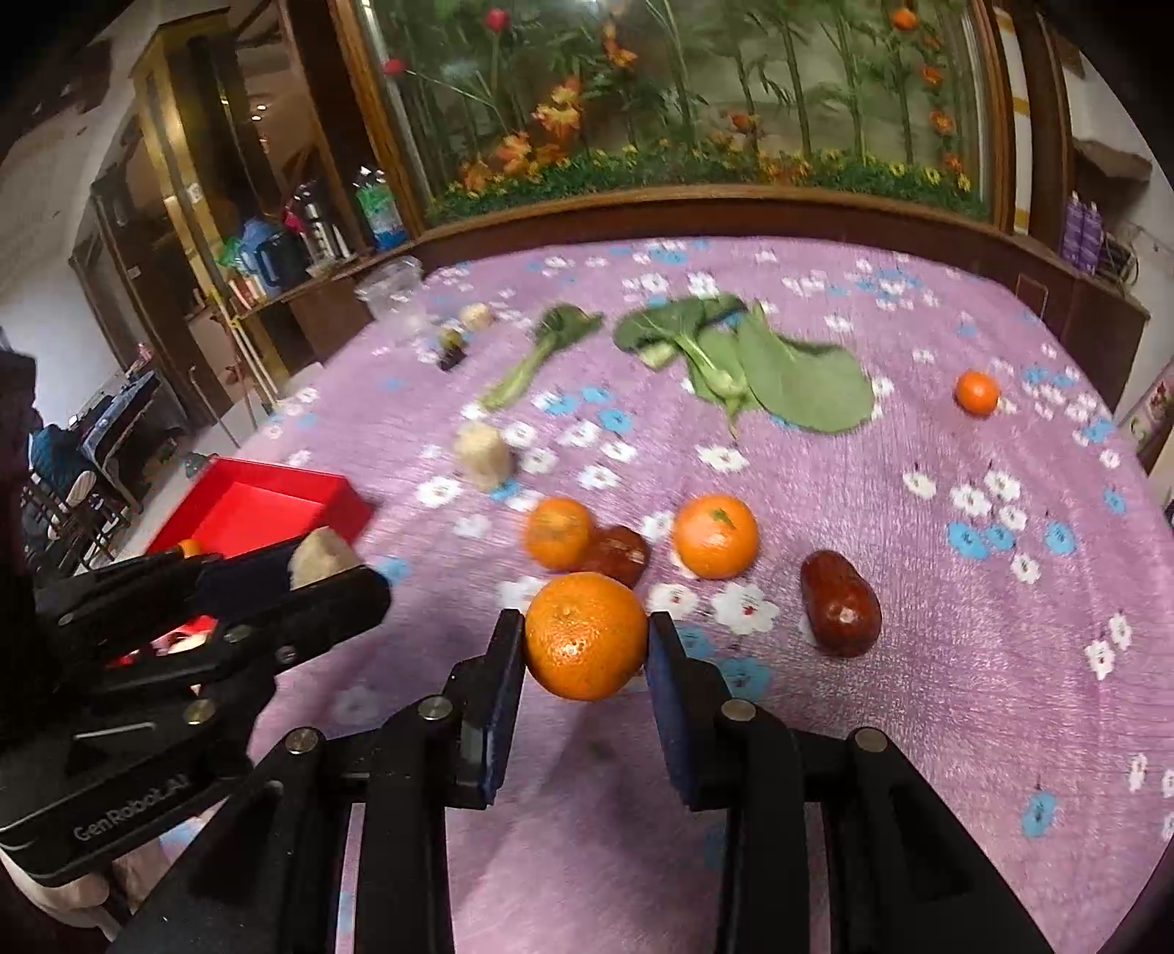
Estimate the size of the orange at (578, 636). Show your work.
Physical size ~ 3.0 cm
Endpoints: (526, 636), (646, 636)
Size in the image = 646 - 526 = 120 px
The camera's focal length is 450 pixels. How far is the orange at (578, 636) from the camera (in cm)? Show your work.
Depth = focal length * physical size / size in the image = 450 * 3.0 / 120 = 11.2 cm
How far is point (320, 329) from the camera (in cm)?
141.9
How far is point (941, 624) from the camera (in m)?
0.14
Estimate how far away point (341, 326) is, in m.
1.38
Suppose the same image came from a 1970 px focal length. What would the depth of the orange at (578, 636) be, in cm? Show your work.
Depth = focal length * physical size / size in the image = 1970 * 3.0 / 120 = 49.2 cm
